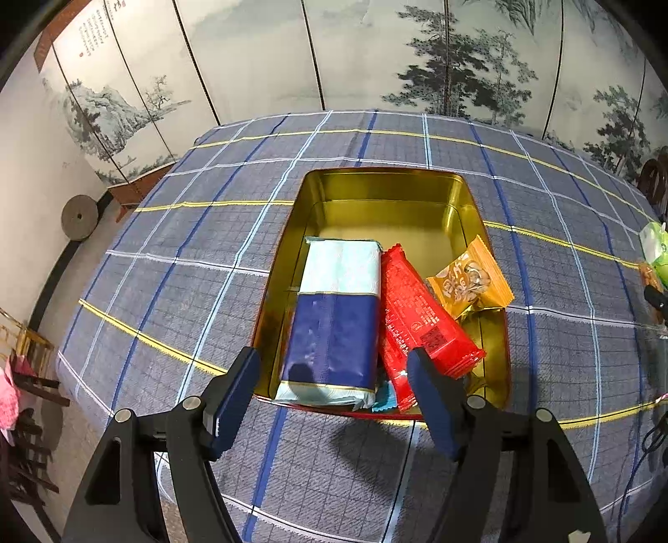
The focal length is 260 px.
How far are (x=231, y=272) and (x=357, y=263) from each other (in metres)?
0.16

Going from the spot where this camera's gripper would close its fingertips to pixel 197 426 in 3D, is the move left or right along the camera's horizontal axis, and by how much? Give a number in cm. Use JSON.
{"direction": "left", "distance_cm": 4.3}

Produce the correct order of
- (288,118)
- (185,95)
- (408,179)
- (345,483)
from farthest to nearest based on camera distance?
(185,95), (288,118), (408,179), (345,483)

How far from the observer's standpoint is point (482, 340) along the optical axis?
184mm

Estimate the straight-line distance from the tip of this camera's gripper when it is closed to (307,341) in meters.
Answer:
0.03

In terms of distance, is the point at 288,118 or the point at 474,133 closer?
the point at 474,133

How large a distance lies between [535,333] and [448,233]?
14.1 cm

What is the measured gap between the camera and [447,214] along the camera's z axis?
0.27 metres

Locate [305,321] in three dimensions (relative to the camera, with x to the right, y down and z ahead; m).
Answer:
(-0.017, 0.023, 0.159)

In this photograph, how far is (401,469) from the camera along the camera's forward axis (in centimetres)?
14.8

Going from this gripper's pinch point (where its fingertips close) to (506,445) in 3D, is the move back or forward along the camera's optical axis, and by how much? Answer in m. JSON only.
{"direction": "back", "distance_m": 0.073}

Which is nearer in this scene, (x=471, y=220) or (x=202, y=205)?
(x=471, y=220)

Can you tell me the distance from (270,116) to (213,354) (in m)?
0.58

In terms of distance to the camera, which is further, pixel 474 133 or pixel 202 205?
pixel 474 133

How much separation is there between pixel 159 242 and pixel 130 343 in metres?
0.16

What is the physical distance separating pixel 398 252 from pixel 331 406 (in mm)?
122

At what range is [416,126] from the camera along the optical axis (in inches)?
16.02

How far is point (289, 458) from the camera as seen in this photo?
16.3cm

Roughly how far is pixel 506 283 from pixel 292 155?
0.37 meters

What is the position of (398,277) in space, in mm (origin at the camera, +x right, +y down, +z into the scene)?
(47, -5, 180)

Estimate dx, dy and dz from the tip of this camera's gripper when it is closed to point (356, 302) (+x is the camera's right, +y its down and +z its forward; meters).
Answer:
(0.015, -0.023, 0.030)

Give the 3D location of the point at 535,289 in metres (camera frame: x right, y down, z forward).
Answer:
(0.208, 0.006, 0.204)

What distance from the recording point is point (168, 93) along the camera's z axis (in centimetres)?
80.3

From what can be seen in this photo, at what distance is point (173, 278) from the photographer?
278 millimetres

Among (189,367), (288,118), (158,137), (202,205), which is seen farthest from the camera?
(158,137)

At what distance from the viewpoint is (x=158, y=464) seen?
0.515 ft

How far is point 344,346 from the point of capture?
147mm
